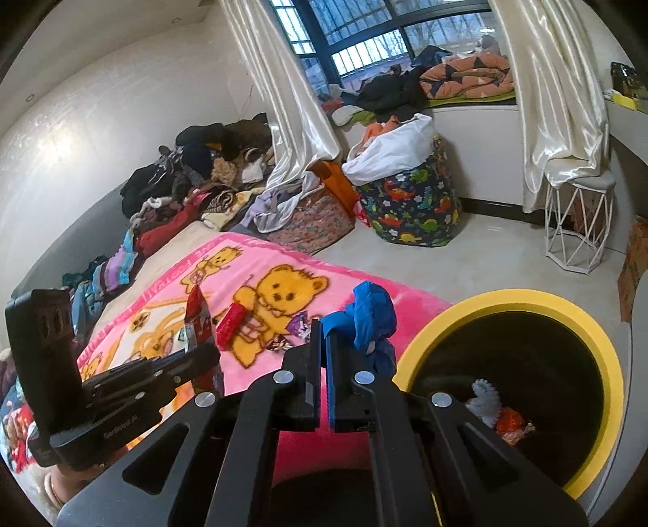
> How much greater is the camera distance to the spot at pixel [143, 237] than to the spot at pixel [337, 306]? [feet] Return JSON.
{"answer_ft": 3.0}
> How much greater is the camera distance to the spot at pixel [289, 144] than to the spot at pixel [466, 76]? [feet] Return JSON.
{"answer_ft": 2.7}
> How much greater is the camera distance to the spot at pixel [194, 93] than to the spot at pixel [146, 93]? [feet] Return JSON.
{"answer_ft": 1.1}
> Please report the distance between the lens and the spot at pixel [167, 125]. [feet] Return JSON.
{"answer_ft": 5.9}
> What distance is there between the spot at pixel [194, 93] and the spot at pixel [167, 125]? [feet] Return JSON.
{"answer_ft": 1.5}
> The spot at pixel [466, 76] is how far from the spot at pixel [143, 237]? [feet] Return JSON.
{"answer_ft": 6.7}
> What is the distance between the spot at pixel [337, 306] and the spot at pixel [146, 93], measured point to point? [feet] Return JSON.
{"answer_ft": 9.1}
